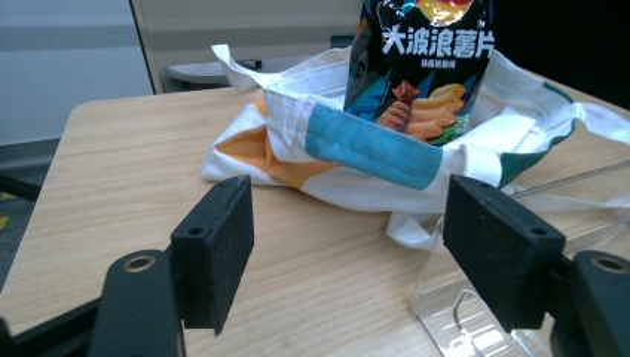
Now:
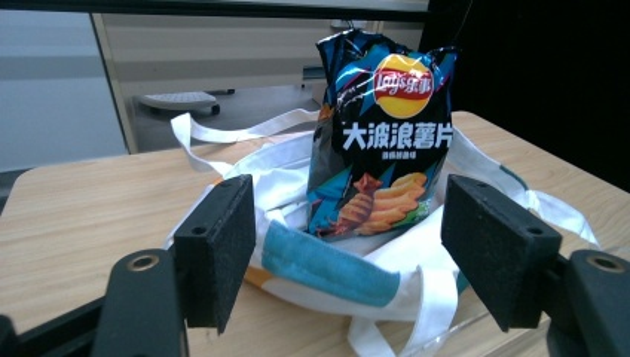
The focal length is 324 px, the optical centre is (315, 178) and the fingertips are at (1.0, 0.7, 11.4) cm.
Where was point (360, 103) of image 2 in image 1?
[400, 7]
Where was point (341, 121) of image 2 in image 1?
[380, 25]
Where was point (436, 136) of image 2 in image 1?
[476, 44]
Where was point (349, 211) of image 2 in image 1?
[387, 121]
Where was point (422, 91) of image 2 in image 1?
out of view
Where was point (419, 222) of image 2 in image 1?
[456, 139]
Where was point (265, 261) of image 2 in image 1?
[308, 144]
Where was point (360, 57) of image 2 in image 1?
out of view
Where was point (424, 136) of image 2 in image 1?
[464, 44]
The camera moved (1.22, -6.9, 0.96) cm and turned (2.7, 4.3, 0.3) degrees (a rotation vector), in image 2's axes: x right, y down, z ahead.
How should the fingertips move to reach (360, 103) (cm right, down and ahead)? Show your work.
Match in image 1: (400, 7)
Lens distortion: small
With the camera's turn undone = (400, 7) rotated by (-2.7, -4.3, -0.3) degrees = (372, 28)
Disparity in y = 28 - 103 = -75 px
Pixels from centre = 28 - 178 = -150 px
Depth = (focal length · move down - pixels from centre · move ahead) / disparity = (324 · (-6.9) - (-150) · 0.96) / (-75) = (-2235.6 - (-144)) / (-75) = -2091.6 / (-75) = 27.9 cm
Right of the camera = (x - centre x) · depth / focal length = (360 - 315) · 27.9 / 324 = 3.9 cm
Down from the camera = (y - centre y) · depth / focal length = (103 - 178) · 27.9 / 324 = -6.5 cm
Offset = (right, down, depth) - fingertips = (3.9, -6.5, 27.9) - (1.0, 0.7, 11.4) = (2.9, -7.2, 16.5) cm
Between the fingers? no
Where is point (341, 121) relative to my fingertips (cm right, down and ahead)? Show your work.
Match in image 1: (380, 25)
Lens distortion: small
With the camera's turn undone = (380, 25) rotated by (-2.7, -4.3, -0.3) degrees = (353, 45)
Disparity in y = 45 - 121 = -76 px
Pixels from centre = 45 - 178 = -133 px
Depth = (focal length · move down - pixels from centre · move ahead) / disparity = (324 · (-6.9) - (-133) · 0.96) / (-76) = (-2235.6 - (-127.68)) / (-76) = -2107.92 / (-76) = 27.7 cm
Right of the camera = (x - centre x) · depth / focal length = (341 - 315) · 27.7 / 324 = 2.2 cm
Down from the camera = (y - centre y) · depth / focal length = (121 - 178) · 27.7 / 324 = -4.9 cm
Offset = (right, down, depth) - fingertips = (2.2, -4.9, 27.7) - (1.0, 0.7, 11.4) = (1.2, -5.6, 16.3) cm
Between the fingers? no
